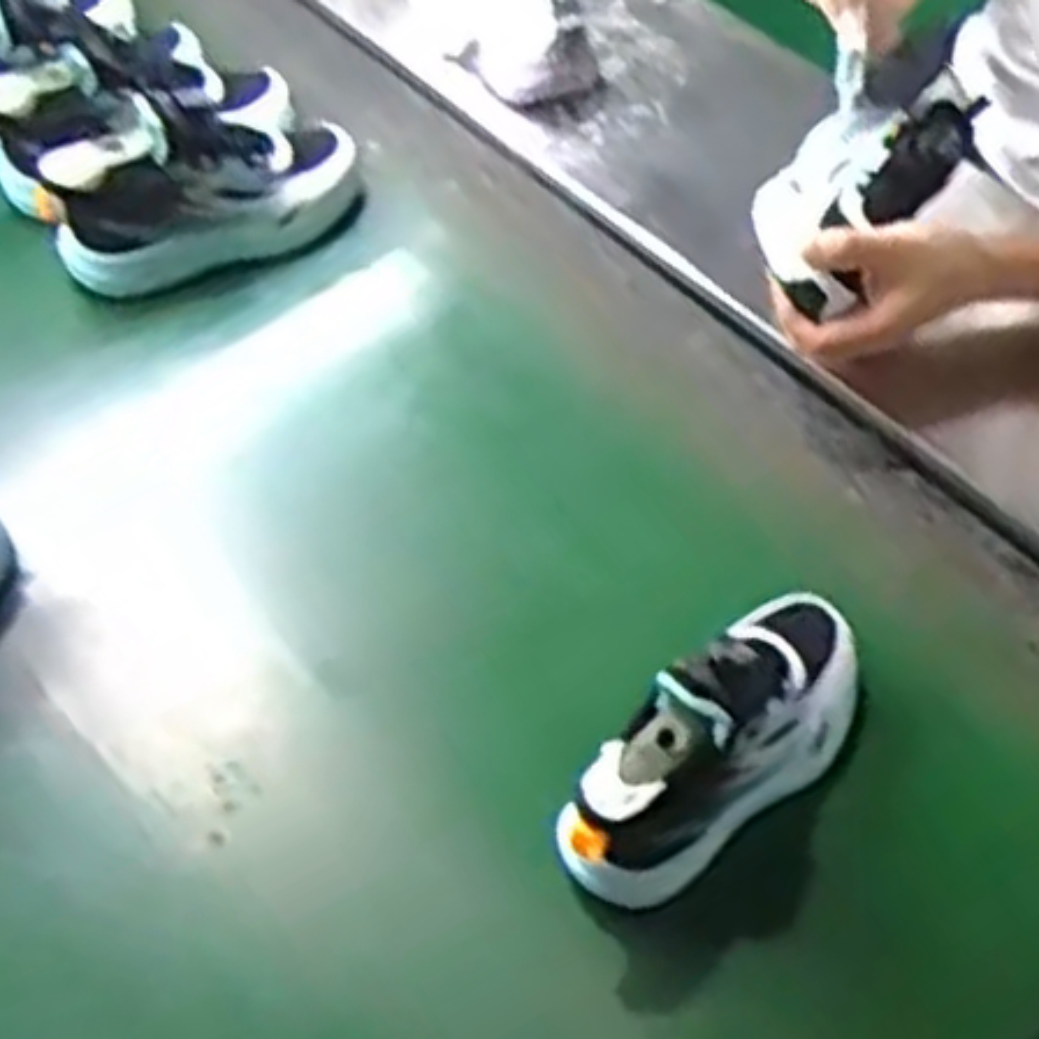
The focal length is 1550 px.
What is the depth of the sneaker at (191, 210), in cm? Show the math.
Edge pixels: (54, 244), (359, 158)
Real size across the line of sight ≈ 22.7 cm
Size in pixels = √((359 − 54)² + (244 − 158)²) = 317 px
Depth = focal length × real size / size in pixels = 1550 × 22.7 / 317 = 111.0 cm
